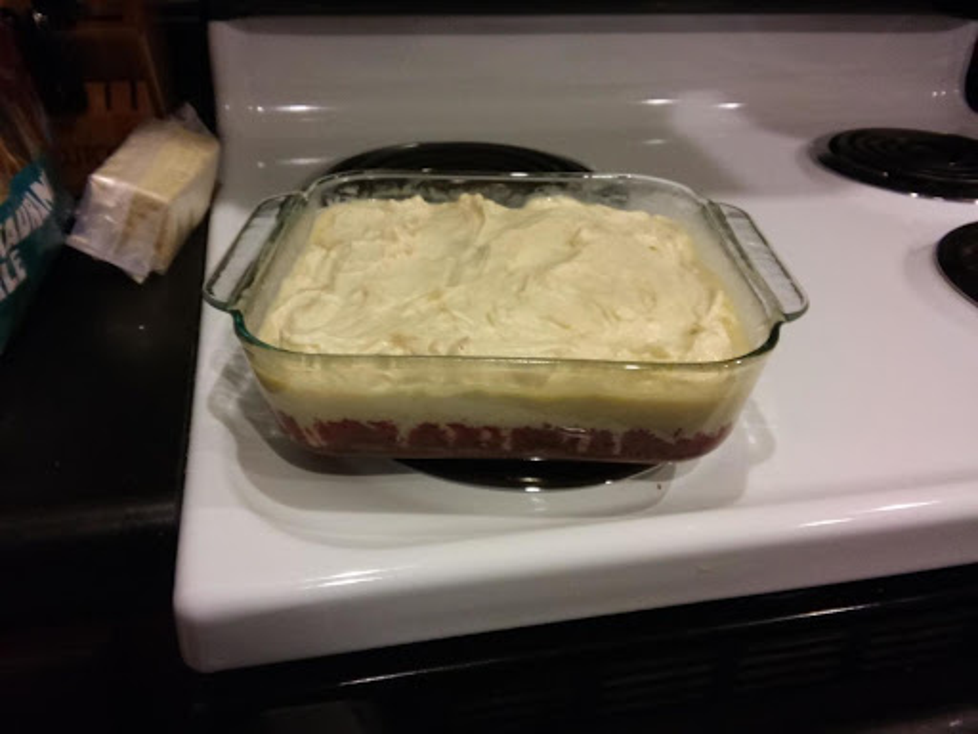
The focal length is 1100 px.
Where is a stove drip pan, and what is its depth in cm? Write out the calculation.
Position in the image: (461, 159)
Endpoints: (333, 165), (589, 169)
Size in the image = √((589 - 333)² + (169 - 165)²) = 256 px
True size ≈ 19.6 cm
Depth = focal length · true size / size in the image = 1100 · 19.6 / 256 = 84.2 cm
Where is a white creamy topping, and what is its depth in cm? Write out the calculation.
Position in the image: (503, 283)
Endpoints: (285, 280), (728, 299)
Size in the image = √((728 - 285)² + (299 - 280)²) = 443 px
True size ≈ 24.1 cm
Depth = focal length · true size / size in the image = 1100 · 24.1 / 443 = 59.8 cm
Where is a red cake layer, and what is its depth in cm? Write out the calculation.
Position in the image: (495, 442)
Endpoints: (285, 431), (713, 446)
Size in the image = √((713 - 285)² + (446 - 431)²) = 428 px
True size ≈ 21.0 cm
Depth = focal length · true size / size in the image = 1100 · 21.0 / 428 = 54.0 cm
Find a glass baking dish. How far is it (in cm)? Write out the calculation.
Position in the image: (509, 383)
Endpoints: (239, 337), (772, 348)
Size in the image = √((772 - 239)² + (348 - 337)²) = 533 px
True size ≈ 25.8 cm
Depth = focal length · true size / size in the image = 1100 · 25.8 / 533 = 53.2 cm
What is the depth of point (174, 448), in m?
0.557
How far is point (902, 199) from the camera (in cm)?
84.2
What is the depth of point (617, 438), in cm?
53.8
